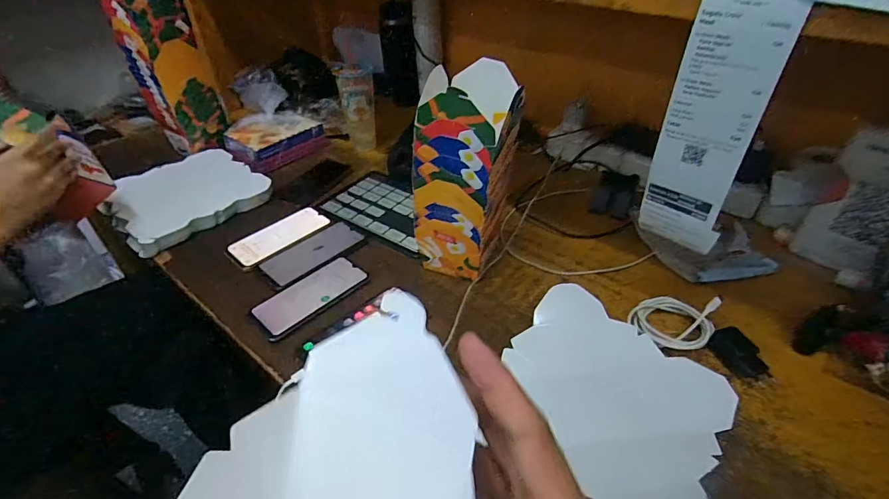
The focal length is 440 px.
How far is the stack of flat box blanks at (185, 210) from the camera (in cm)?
82.3
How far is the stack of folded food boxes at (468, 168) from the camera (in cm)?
59.3
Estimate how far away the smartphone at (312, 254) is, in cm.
70.8
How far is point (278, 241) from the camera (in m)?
0.74
